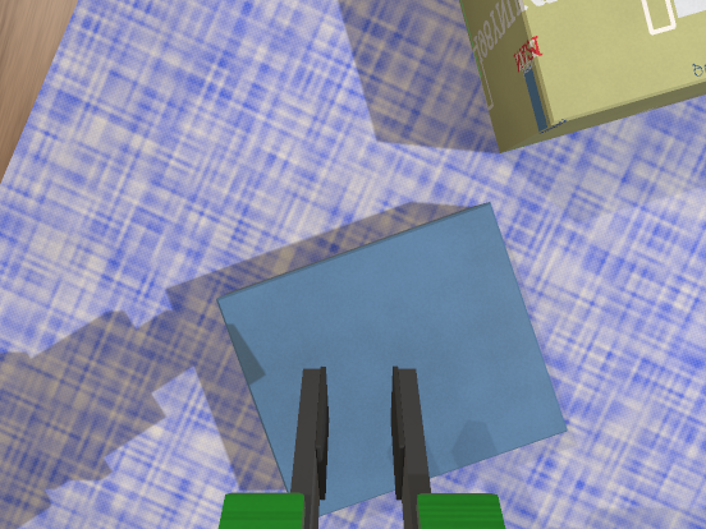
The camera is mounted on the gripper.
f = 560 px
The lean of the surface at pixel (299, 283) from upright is 90 deg.
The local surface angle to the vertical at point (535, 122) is 0 deg.
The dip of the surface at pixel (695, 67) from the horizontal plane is 0 deg.
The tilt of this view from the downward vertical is 3 deg.
